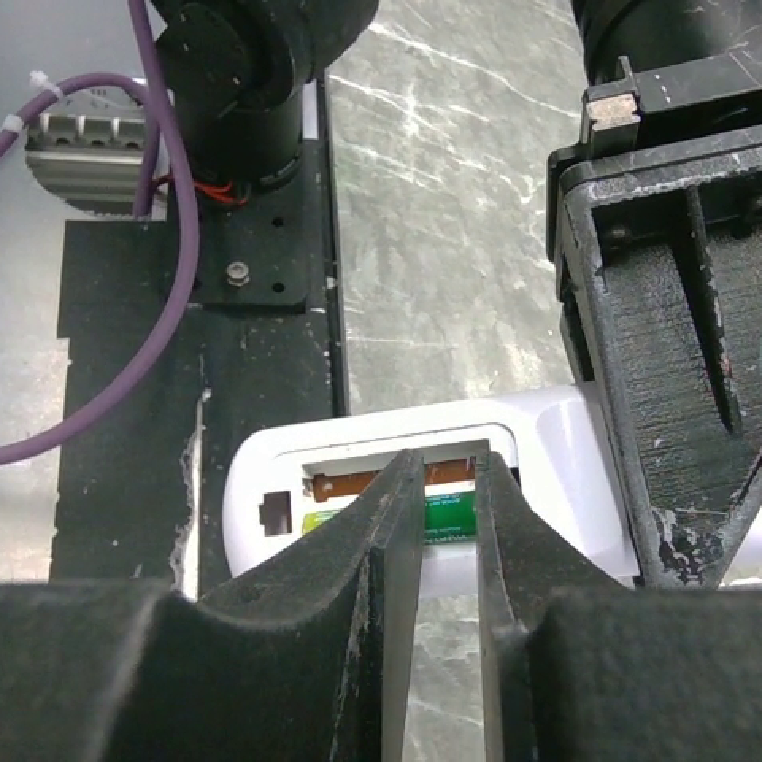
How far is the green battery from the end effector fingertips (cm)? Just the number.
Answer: 1.3
